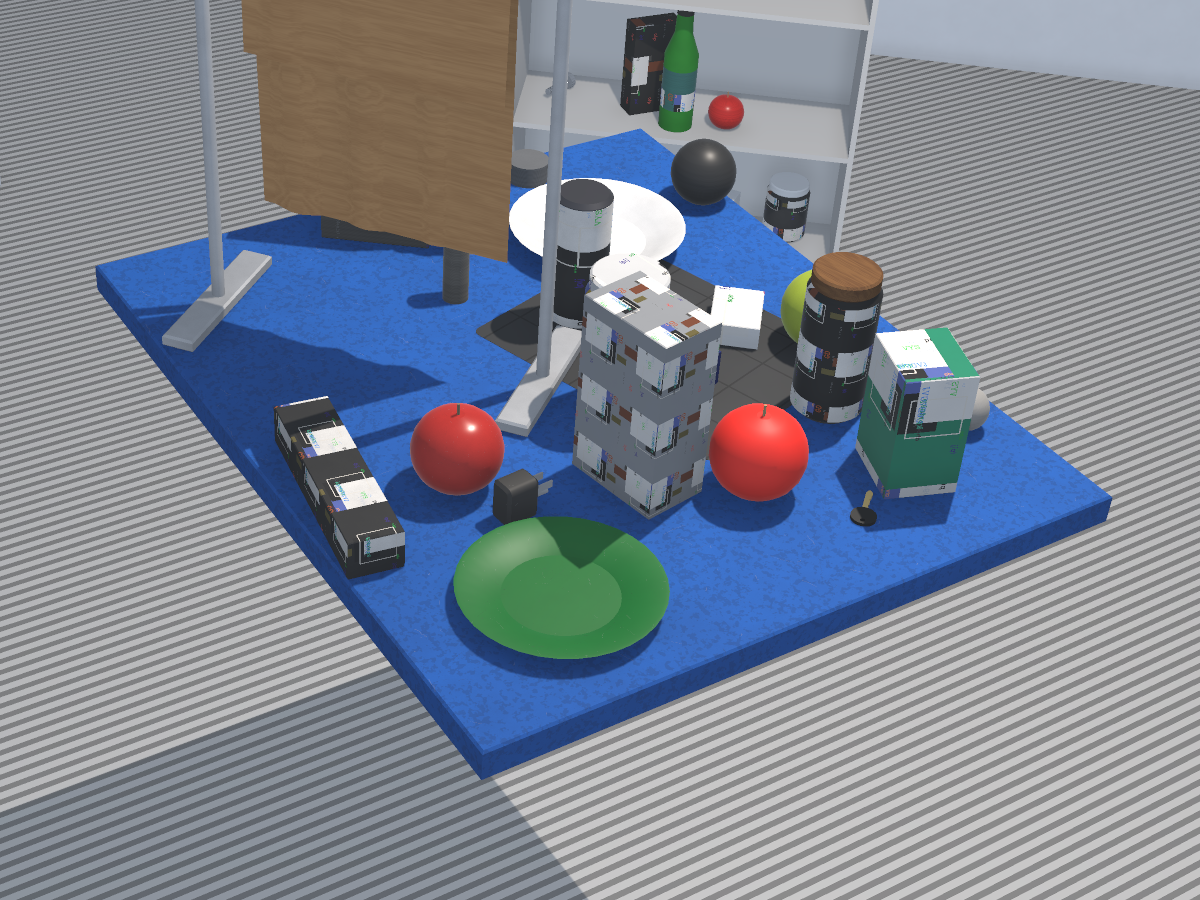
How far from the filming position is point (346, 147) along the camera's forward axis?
1.73 meters

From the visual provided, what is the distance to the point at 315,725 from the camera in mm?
2719

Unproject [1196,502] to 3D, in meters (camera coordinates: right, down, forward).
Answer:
(0.959, 0.084, 3.244)

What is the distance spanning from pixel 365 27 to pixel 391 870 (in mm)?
1253

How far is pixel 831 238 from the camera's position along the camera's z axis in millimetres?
3759

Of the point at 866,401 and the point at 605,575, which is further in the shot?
the point at 866,401

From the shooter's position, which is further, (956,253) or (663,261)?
(956,253)

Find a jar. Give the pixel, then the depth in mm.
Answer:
[837,337], 1709 mm

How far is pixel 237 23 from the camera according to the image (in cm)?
438.7

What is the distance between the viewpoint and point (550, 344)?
1759 millimetres

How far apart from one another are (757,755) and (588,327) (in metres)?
1.25

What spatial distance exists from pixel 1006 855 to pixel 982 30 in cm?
232.3

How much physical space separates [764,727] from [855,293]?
3.943 ft

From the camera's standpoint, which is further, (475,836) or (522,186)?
(475,836)

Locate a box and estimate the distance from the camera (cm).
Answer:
(645, 392), 158.6 cm

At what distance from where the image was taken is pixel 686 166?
6.624ft

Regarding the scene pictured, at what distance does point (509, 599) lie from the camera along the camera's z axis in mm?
1553

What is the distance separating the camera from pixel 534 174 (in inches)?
80.91

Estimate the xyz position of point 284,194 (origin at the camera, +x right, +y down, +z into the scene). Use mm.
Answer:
(-278, -225, 1777)
